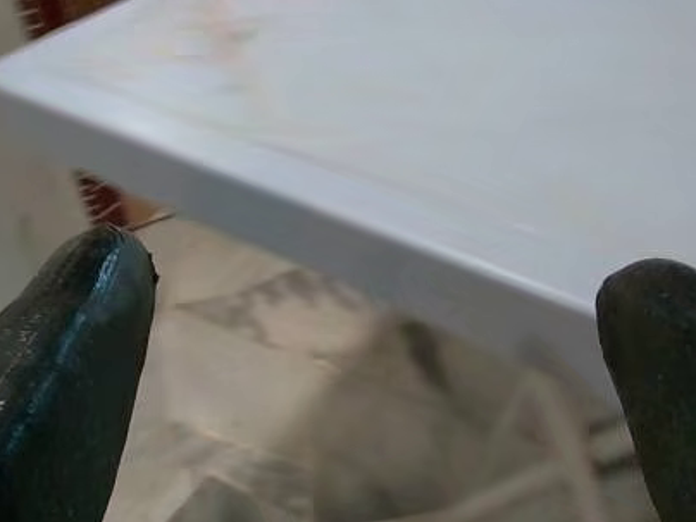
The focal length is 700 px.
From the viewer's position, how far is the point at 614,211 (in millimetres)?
255

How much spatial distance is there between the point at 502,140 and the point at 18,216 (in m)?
0.820

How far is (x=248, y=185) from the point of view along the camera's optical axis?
277 mm

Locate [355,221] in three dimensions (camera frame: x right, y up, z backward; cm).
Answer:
(0.3, 1.5, -25.5)

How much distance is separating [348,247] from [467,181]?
54 mm

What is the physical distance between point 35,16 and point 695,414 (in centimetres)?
95.4

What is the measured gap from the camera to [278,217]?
0.276 metres

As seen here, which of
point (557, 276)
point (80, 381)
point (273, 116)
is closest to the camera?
point (80, 381)

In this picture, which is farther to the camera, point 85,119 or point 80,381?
point 85,119

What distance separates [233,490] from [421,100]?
0.753 m

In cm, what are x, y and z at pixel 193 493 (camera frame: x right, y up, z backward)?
(-21.0, -31.5, -93.9)

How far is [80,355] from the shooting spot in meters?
0.069

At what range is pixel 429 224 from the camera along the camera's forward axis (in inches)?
9.87

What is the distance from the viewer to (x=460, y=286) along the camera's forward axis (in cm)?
24.1

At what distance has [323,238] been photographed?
0.878 feet

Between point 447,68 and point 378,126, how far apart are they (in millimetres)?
67

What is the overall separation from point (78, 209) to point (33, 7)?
0.957 ft

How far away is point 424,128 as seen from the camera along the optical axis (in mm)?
305

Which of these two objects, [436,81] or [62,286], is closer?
[62,286]

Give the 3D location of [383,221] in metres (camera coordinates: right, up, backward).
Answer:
(0.012, 0.014, -0.252)

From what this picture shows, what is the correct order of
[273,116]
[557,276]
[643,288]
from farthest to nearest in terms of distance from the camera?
[273,116] > [557,276] > [643,288]

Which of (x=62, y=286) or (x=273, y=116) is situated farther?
(x=273, y=116)

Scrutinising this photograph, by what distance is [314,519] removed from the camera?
2.982 feet
